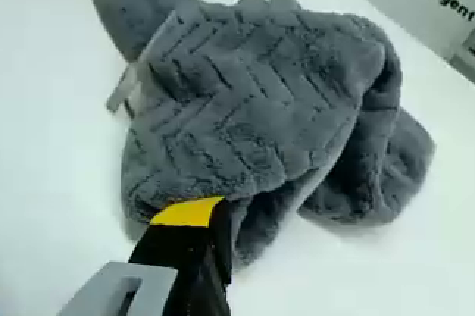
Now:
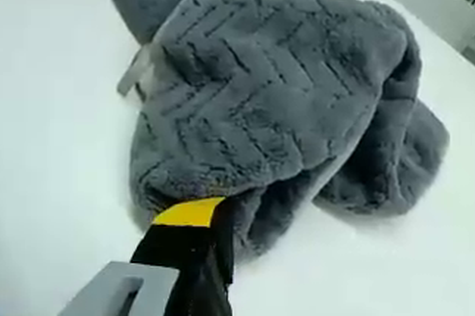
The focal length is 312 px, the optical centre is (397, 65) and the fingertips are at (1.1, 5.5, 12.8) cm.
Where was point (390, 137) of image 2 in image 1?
[372, 148]
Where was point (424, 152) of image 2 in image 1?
[410, 161]
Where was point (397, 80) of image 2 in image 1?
[378, 91]
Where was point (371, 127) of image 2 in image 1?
[352, 138]
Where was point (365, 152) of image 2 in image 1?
[348, 162]
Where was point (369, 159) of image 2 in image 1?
[352, 169]
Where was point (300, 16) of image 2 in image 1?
[280, 32]
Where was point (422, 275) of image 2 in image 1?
[410, 282]
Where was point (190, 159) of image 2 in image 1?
[177, 172]
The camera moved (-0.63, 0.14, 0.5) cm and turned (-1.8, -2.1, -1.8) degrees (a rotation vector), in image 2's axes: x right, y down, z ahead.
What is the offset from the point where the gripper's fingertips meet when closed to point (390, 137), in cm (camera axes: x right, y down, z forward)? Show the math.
Match in image 1: (372, 148)
Lens distortion: small
With the camera's turn undone = (372, 148) rotated by (1.8, 2.1, 1.8) degrees = (381, 137)
Disparity in x = 381 - 390 = -9 px, too small to triangulate
Estimated depth ~ 20.2 cm
Right of the camera = (x - centre x) * depth / focal length = (390 - 397) * 20.2 / 312 = -0.5 cm
Down from the camera = (y - centre y) * depth / focal length = (137 - 65) * 20.2 / 312 = 4.7 cm
Offset = (right, down, depth) - fingertips = (-0.5, 4.7, 20.2) - (1.1, 5.5, 12.8) = (-1.6, -0.8, 7.4) cm
Between the fingers? no
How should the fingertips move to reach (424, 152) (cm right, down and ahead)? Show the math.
Match in image 1: (410, 161)
Lens distortion: small
With the camera's turn undone = (410, 161) rotated by (1.8, 2.1, 1.8) degrees = (418, 151)
Disparity in x = 418 - 424 = -6 px, too small to triangulate
Estimated depth ~ 28.3 cm
Right of the camera ~ 2.5 cm
Down from the camera ~ 8.1 cm
Offset = (right, down, depth) - fingertips = (2.5, 8.1, 28.3) - (1.1, 5.5, 12.8) = (1.4, 2.6, 15.5) cm
Between the fingers? no
